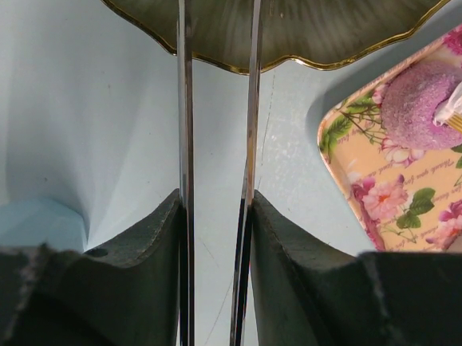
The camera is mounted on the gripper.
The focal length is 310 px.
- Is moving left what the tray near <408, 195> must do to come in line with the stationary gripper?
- yep
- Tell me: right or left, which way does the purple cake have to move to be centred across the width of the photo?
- left
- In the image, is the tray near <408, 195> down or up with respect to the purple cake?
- down
